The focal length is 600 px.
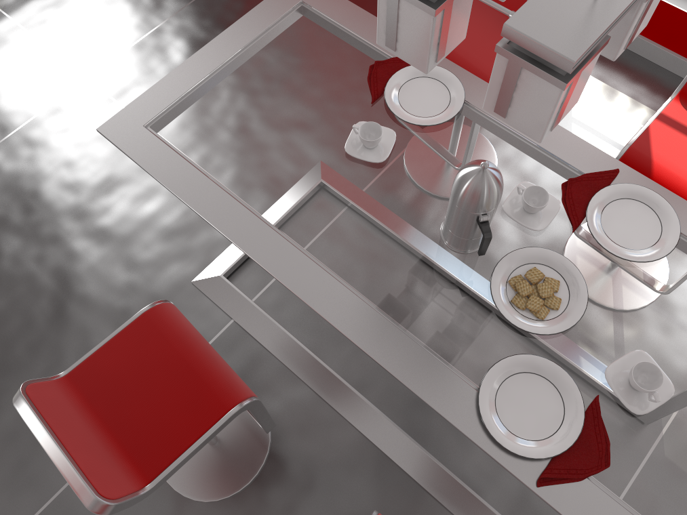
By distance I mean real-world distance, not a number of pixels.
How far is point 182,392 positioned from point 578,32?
1241mm

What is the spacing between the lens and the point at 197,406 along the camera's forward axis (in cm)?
153

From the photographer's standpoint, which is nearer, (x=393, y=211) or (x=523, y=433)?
(x=523, y=433)

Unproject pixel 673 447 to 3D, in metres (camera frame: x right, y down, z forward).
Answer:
(0.66, 0.38, 1.20)

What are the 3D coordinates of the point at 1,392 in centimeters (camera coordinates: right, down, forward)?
(-132, 52, 232)

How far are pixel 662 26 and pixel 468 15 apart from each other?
8.03ft

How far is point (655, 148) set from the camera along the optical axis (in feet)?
6.04

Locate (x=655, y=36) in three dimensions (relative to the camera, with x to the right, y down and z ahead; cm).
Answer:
(150, -106, 289)

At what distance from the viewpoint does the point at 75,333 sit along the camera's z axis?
2418mm

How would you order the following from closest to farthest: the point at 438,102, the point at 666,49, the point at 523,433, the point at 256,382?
the point at 523,433
the point at 438,102
the point at 256,382
the point at 666,49

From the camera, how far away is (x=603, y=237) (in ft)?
4.61

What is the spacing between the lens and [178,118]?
162 cm

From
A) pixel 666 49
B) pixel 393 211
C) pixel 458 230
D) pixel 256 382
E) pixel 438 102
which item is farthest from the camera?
pixel 666 49

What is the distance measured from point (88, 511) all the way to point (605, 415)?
5.83 ft

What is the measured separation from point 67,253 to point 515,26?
91.9 inches

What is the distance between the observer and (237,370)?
2.33 m

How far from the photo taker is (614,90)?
289cm

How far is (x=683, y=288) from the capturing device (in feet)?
4.44

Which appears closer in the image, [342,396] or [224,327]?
[342,396]

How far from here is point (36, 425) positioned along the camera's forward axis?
1.41 meters

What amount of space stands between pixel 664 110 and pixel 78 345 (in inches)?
89.8

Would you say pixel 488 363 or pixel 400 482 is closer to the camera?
pixel 488 363

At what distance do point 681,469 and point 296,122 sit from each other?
46.7 inches
